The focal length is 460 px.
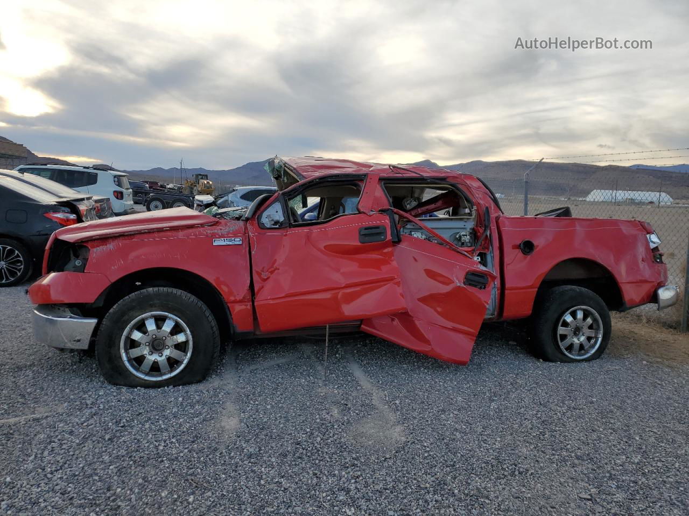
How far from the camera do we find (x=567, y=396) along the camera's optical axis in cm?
367

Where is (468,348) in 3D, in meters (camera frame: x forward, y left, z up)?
(4.00, -1.09, -0.80)

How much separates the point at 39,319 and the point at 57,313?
0.45ft

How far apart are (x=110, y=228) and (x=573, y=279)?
438cm

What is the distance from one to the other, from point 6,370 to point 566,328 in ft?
16.6

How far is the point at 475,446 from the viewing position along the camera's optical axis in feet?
9.55

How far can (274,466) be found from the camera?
104 inches

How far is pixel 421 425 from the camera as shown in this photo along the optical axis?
3152 millimetres

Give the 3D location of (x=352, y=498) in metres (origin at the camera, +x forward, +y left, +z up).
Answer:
(2.40, -0.04, -1.27)

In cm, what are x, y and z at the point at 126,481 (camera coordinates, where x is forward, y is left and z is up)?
(248, 118, -122)

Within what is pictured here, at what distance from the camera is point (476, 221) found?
4422 mm

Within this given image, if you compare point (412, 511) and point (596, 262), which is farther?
point (596, 262)

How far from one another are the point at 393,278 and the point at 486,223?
3.74 feet

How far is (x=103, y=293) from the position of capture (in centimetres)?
364

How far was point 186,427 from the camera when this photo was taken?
305 cm

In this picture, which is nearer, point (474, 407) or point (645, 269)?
point (474, 407)

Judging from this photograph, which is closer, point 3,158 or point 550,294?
point 550,294

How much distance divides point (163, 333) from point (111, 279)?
1.89 feet

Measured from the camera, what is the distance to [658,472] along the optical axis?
2719 millimetres

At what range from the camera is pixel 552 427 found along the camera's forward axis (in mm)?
3182

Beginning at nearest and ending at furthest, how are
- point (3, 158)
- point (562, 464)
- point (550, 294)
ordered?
point (562, 464)
point (550, 294)
point (3, 158)

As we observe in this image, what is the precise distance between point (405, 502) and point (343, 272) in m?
1.85

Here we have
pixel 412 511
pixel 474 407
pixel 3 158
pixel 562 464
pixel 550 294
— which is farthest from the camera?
pixel 3 158
